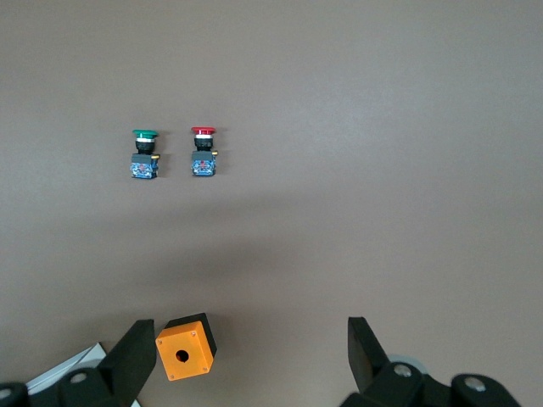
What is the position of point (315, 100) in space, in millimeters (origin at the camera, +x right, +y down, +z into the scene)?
(67, -168, 527)

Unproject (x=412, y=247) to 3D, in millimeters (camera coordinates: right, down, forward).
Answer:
(236, 72, 555)

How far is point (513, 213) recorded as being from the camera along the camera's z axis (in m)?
0.537

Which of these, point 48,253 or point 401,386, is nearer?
point 401,386

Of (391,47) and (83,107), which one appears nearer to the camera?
(391,47)

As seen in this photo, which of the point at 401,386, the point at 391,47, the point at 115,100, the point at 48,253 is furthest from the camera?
the point at 48,253

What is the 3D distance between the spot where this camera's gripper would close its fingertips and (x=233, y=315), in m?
0.452

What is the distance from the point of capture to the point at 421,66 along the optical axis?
511mm

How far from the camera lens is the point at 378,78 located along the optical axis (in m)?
0.517

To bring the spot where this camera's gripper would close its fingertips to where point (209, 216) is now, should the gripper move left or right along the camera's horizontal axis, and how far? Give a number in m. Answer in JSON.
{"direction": "left", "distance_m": 0.100}

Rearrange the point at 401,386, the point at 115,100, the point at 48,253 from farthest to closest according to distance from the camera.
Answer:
the point at 48,253 → the point at 115,100 → the point at 401,386

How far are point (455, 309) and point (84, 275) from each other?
66.3 cm

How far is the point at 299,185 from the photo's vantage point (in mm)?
549

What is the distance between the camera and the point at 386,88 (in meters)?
0.519

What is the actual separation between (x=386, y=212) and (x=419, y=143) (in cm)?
12.3

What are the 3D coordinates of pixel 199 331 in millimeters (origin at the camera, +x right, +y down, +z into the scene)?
(-123, 210, 544)

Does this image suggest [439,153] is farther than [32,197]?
No

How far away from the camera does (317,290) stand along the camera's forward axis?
574mm

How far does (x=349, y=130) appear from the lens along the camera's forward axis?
0.532 meters

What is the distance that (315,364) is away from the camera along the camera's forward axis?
596 millimetres

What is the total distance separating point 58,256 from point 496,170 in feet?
2.526

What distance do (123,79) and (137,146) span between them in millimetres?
116

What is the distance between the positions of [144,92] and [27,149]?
9.14 inches

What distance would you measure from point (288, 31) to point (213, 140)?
0.683 feet

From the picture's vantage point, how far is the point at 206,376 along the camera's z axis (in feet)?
2.005

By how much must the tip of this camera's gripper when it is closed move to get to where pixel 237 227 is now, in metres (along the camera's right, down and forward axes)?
(-0.052, -0.021, 0.401)

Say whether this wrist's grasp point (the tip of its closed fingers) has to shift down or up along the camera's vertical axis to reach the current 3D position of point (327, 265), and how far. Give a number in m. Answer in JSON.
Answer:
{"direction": "down", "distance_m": 0.046}
